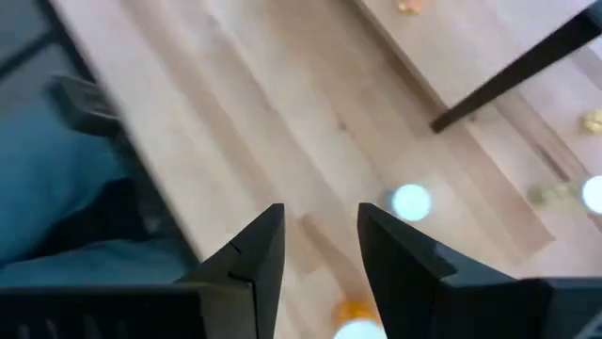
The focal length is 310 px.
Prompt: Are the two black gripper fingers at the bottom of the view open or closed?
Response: Open, with a gap between them

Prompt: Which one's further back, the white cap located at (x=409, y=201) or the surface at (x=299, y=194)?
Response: The surface at (x=299, y=194).

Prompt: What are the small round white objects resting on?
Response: They are resting on a light wood-grain surface.

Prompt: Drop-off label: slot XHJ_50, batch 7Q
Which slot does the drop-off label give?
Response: XHJ_50

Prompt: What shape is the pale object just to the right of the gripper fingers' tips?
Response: It looks round, like a disc.

